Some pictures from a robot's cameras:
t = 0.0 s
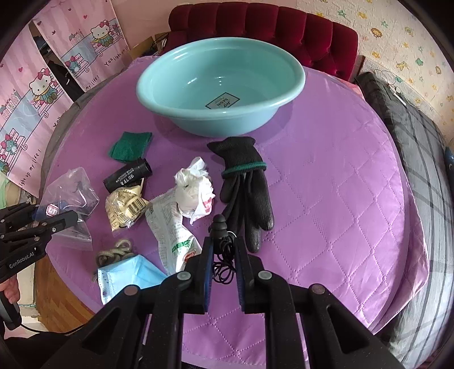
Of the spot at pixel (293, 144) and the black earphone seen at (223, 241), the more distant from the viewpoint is the spot at pixel (293, 144).
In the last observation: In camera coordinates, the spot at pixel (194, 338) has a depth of 18 cm.
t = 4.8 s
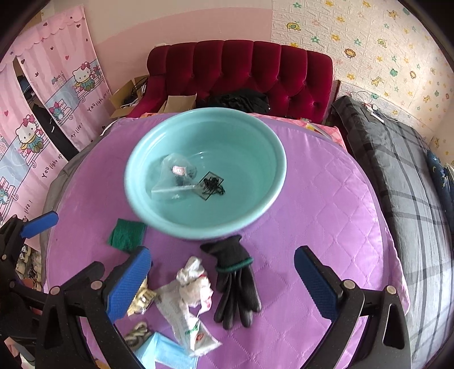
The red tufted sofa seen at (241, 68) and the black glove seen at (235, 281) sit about 111 cm from each other.
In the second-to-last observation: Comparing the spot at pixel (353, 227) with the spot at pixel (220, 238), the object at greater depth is the spot at pixel (353, 227).
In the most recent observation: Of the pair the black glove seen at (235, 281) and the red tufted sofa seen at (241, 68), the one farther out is the red tufted sofa.
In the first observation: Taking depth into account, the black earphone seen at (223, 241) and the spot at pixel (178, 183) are 12 cm apart.
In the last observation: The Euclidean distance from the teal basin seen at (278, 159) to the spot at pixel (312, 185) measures 13 cm.
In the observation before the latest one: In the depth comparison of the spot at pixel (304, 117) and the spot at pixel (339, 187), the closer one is the spot at pixel (339, 187).
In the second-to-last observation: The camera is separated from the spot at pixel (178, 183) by 21 cm.
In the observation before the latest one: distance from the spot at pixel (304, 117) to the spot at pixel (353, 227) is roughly 21 cm
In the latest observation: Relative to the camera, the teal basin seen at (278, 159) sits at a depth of 26 cm.
